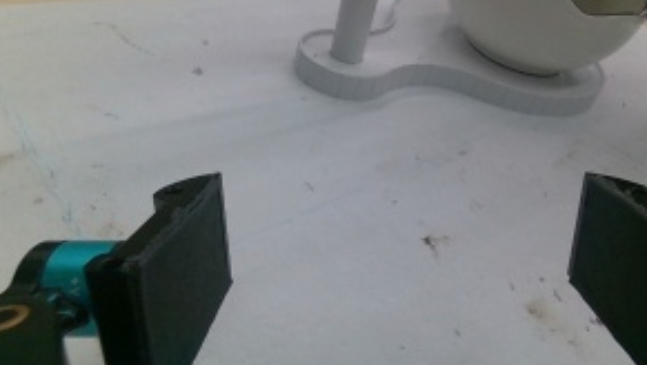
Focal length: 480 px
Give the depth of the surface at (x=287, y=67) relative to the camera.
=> 29.3 cm
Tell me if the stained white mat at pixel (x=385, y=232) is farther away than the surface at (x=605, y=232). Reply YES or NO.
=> YES
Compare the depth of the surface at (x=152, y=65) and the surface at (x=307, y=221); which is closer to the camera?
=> the surface at (x=307, y=221)
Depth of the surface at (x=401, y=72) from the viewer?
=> 29.5 cm
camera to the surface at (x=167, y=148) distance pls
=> 21.9 cm
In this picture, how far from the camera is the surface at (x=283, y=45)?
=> 31.2 cm
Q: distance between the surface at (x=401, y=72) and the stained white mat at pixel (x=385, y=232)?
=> 12.8 cm
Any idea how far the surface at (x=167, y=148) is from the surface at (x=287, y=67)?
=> 10.3 cm
